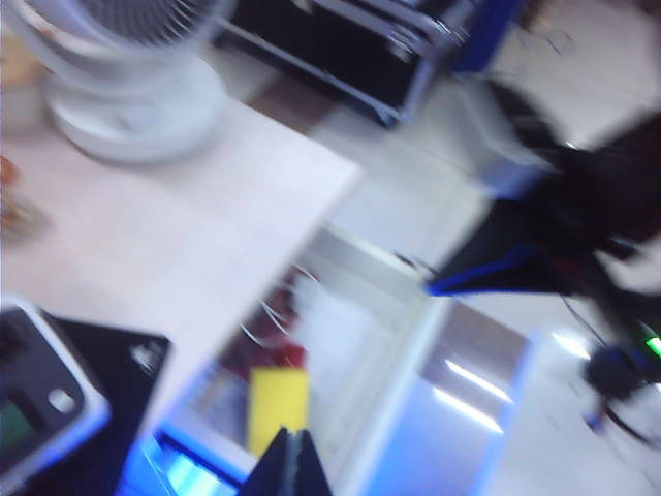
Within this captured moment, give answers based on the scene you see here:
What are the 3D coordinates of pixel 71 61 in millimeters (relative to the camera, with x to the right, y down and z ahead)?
(-297, -208, 522)

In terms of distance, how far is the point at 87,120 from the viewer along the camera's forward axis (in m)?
0.546

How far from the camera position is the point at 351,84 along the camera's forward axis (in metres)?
1.827

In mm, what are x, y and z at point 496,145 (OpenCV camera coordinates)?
(66, -44, 198)

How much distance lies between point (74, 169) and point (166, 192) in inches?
4.33

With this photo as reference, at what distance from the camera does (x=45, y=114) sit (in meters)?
0.584

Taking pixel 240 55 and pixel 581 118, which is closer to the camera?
pixel 240 55

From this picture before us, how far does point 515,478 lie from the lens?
1.460 ft

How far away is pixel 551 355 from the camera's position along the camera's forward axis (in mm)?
530

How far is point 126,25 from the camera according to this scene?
44.6 centimetres

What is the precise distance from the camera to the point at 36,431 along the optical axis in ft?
1.162

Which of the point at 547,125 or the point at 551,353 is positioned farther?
the point at 551,353

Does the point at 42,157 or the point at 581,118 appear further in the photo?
the point at 581,118

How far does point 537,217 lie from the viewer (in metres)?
0.250

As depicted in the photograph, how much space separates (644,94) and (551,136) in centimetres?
285.9

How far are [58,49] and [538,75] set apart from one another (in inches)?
94.18

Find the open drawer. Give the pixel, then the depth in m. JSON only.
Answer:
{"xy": [341, 310], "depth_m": 0.715}

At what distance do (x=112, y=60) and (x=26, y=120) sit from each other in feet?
0.424
